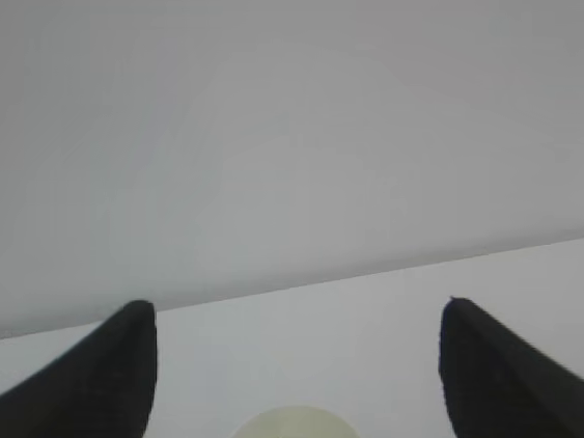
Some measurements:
### Depth estimate for the spot at pixel (305,168), please. Measure in inches.
approximately 18.2 inches

### Who's farther from the camera here, the spot at pixel (489,290) or the spot at pixel (34,42)?
the spot at pixel (489,290)

### How far does the spot at pixel (544,116) lie from the point of view of this shot, in inches?
approximately 19.8 inches

### What depth would a depth sensor at the camera report for the spot at pixel (203,372), in inches?
approximately 15.9 inches

### Are the camera and the spot at pixel (325,341) separated by more than 40 inches? Yes or no?
no

### Estimate how far from the lens the spot at pixel (345,76) is. Measure in inches.
approximately 16.9 inches

### Between the spot at pixel (325,341) and the spot at pixel (489,290), what's the distance, in inches?
approximately 6.9 inches

### how far the spot at pixel (203,372) from the spot at pixel (345,76)
Measure in inches.
approximately 10.5 inches

